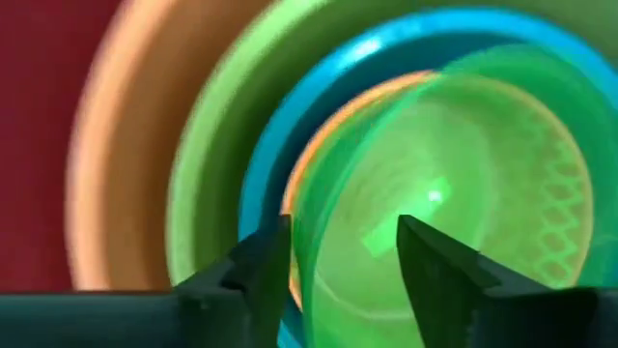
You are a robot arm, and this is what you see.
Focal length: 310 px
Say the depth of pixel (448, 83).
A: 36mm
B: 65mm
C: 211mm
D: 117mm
D
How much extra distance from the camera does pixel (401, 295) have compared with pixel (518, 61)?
25mm.
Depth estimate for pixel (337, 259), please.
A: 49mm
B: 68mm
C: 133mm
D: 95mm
C
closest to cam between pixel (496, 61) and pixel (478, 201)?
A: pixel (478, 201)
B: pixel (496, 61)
B
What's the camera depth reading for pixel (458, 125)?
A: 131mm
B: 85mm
A
